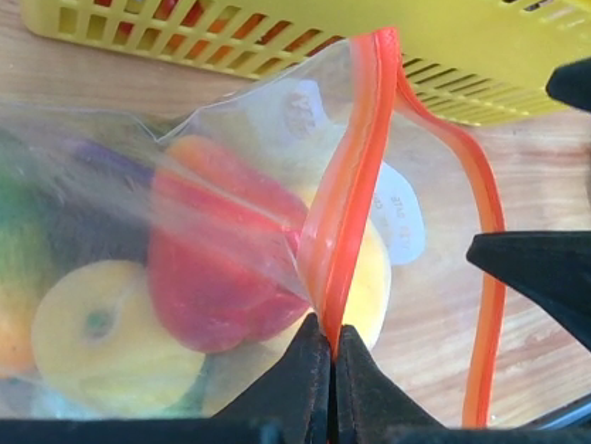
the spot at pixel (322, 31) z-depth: 31.6 centimetres.
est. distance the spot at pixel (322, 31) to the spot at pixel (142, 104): 13.0 centimetres.
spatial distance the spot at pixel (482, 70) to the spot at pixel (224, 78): 17.6 centimetres.
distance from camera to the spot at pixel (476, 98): 42.5 centimetres.
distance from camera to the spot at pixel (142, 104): 37.1 centimetres.
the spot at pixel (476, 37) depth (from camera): 31.1 centimetres.
